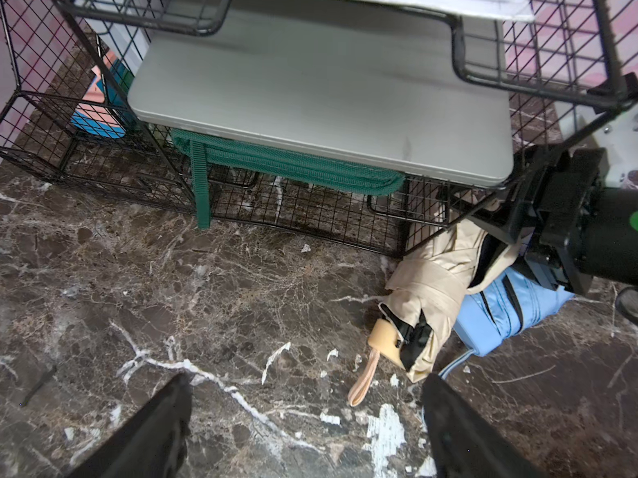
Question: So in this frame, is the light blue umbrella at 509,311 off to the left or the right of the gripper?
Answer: right

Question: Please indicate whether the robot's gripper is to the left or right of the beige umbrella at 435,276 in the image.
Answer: left

